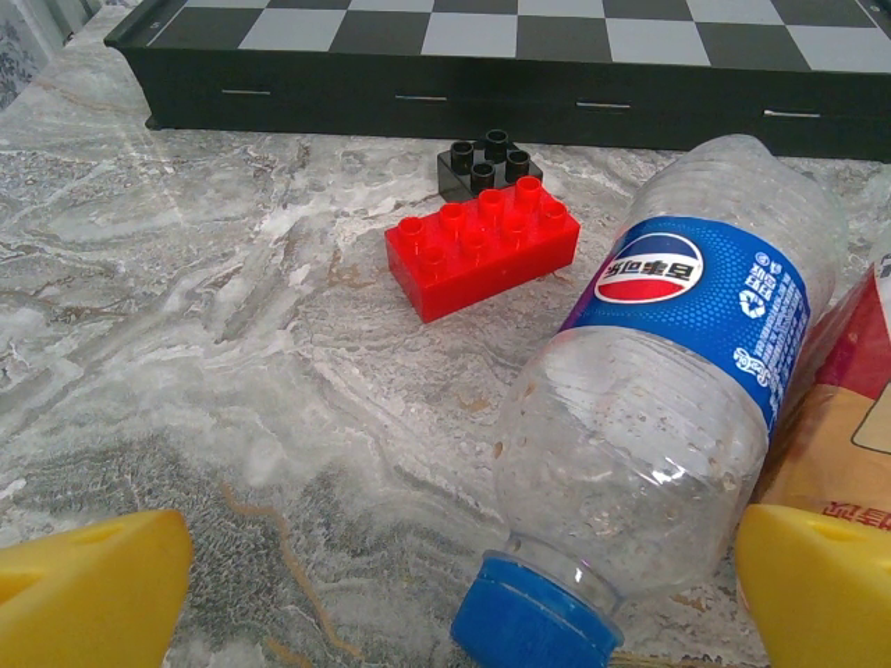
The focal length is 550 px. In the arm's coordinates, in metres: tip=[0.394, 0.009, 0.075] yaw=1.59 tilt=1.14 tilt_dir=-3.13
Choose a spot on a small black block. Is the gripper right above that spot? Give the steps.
Small black block: at (487, 166)
Where the gripper would land: (459, 584)
Error right in the image ≈ 0.011 m
Error up in the image ≈ 0.152 m
Image right, in the arm's axes = (cos(yaw), sin(yaw)) = (cos(1.59), sin(1.59)) = (-0.019, 1.000)
Image up, in the arm's axes = (-sin(yaw), cos(yaw)) = (-1.000, -0.019)
Move = error right × image right + error up × image up = 0.011 × (-0.019, 1.000) + 0.152 × (-1.000, -0.019) = (-0.152, 0.008) m
Goal = tip + move = (0.394, 0.009) + (-0.152, 0.008) = (0.242, 0.017) m
Length of the move = √((-0.152)² + 0.008²) = 0.152 m
Lined up (within 0.02 m)? 0.152 ≥ 0.02, so no
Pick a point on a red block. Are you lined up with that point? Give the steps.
Red block: at (481, 249)
Where the gripper would land: (459, 584)
Error right in the image ≈ 0.007 m
Error up in the image ≈ 0.108 m
Image right, in the arm's axes = (cos(yaw), sin(yaw)) = (cos(1.59), sin(1.59)) = (-0.019, 1.000)
Image up, in the arm's axes = (-sin(yaw), cos(yaw)) = (-1.000, -0.019)
Move = error right × image right + error up × image up = 0.007 × (-0.019, 1.000) + 0.108 × (-1.000, -0.019) = (-0.108, 0.005) m
Goal = tip + move = (0.394, 0.009) + (-0.108, 0.005) = (0.286, 0.014) m
Length of the move = √((-0.108)² + 0.005²) = 0.108 m
Lined up (within 0.02 m)? 0.108 ≥ 0.02, so no
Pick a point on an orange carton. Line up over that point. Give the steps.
Orange carton: at (836, 419)
Where the gripper would land: (459, 584)
Error right in the image ≈ 0.081 m
Error up in the image ≈ 0.028 m
Image right, in the arm's axes = (cos(yaw), sin(yaw)) = (cos(1.59), sin(1.59)) = (-0.019, 1.000)
Image up, in the arm's axes = (-sin(yaw), cos(yaw)) = (-1.000, -0.019)
Move = error right × image right + error up × image up = 0.081 × (-0.019, 1.000) + 0.028 × (-1.000, -0.019) = (-0.030, 0.080) m
Goal = tip + move = (0.394, 0.009) + (-0.030, 0.080) = (0.364, 0.089) m
Length of the move = √((-0.030)² + 0.080²) = 0.085 m
Lined up to begin with (within 0.02 m)? 0.085 ≥ 0.02, so no
